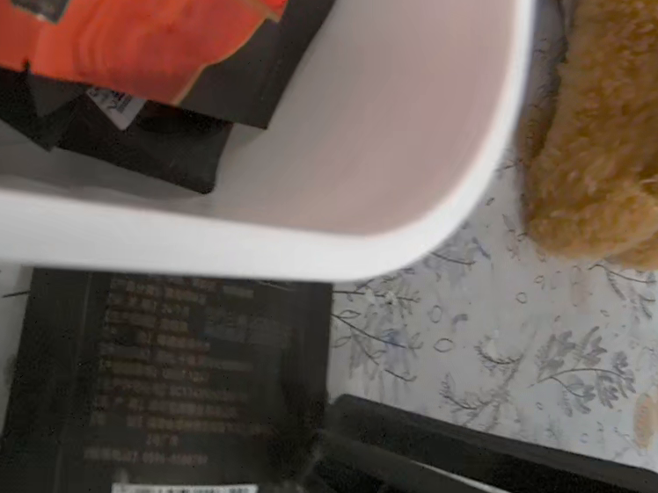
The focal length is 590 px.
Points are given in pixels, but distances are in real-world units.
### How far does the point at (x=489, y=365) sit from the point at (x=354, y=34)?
15 cm

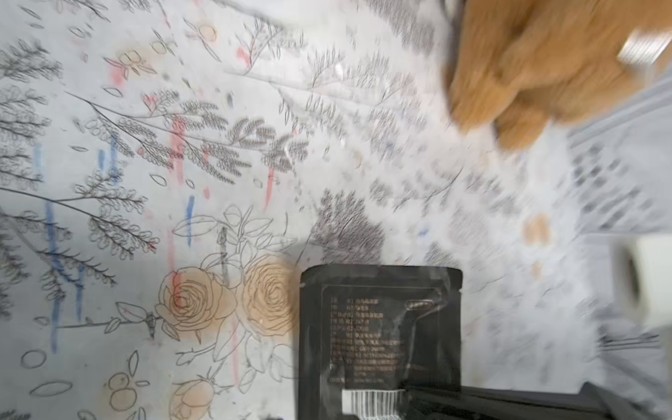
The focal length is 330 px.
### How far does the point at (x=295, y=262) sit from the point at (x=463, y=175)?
20 cm

